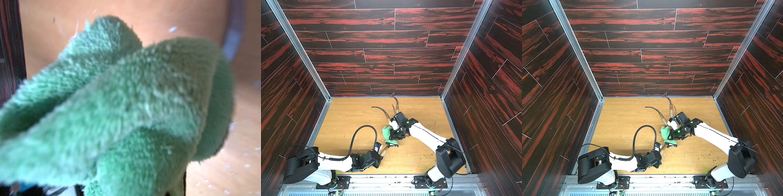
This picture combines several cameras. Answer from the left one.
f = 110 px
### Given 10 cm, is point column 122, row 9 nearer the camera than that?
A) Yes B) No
B

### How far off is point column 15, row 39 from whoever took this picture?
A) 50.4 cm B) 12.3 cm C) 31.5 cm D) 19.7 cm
A

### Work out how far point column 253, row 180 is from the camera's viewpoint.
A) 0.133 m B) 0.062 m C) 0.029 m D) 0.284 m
A

